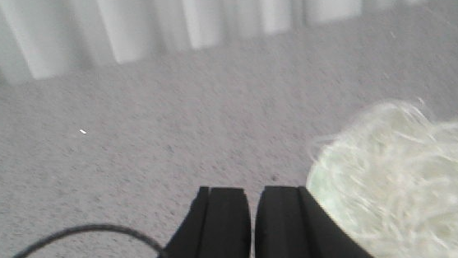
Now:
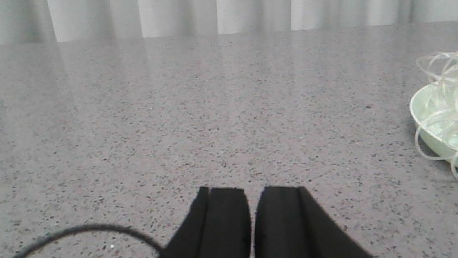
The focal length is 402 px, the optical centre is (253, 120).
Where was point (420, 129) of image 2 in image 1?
hidden
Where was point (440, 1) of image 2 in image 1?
[330, 2]
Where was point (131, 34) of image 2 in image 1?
[21, 76]
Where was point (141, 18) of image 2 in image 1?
[28, 61]
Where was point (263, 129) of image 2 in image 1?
hidden
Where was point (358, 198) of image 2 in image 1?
out of view
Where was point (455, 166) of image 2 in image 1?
out of view
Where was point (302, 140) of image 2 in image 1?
hidden
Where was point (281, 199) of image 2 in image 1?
on the gripper
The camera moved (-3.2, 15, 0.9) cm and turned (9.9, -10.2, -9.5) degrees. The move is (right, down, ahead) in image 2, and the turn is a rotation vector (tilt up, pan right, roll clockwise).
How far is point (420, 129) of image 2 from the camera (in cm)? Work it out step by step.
In image 1: hidden, so can't triangulate
Depth ≈ 30.0 cm
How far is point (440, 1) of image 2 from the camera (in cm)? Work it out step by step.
In image 1: (330, 2)
Lens distortion: small
With the camera's turn undone = (330, 2) rotated by (-9.9, 10.2, 9.5) degrees = (417, 90)
Shift in y = 90 - 1 = 89 px
Pixels from centre = 90 - 120 = -30 px
Depth = (focal length * move down - pixels from centre * move ahead) / shift = (402 * 15 - (-30) * 0.9) / 89 = (6030 - (-27)) / 89 = 6057 / 89 = 68.1 cm
